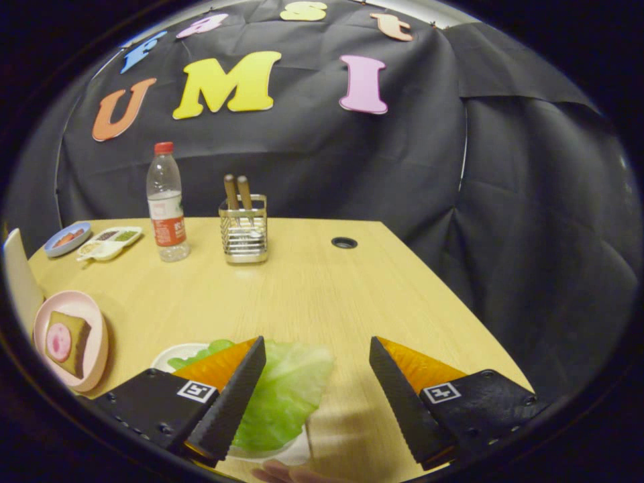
Of the white tray located at (182,351) and the light wood worktop located at (306,296), the one with the larger depth is the light wood worktop.
Of the spot at (362,227) and the spot at (261,276), the one with the larger depth is the spot at (362,227).
Of the spot at (382,312) and the spot at (475,241), the one with the larger depth is the spot at (475,241).
Of the spot at (201,210) and the spot at (283,284), the one with the larger depth is the spot at (201,210).
Going straight from the light wood worktop located at (306,296) to the spot at (362,227) covers 35 cm.
A string stretched from the spot at (261,276) to the spot at (475,241) would measure 73 cm.
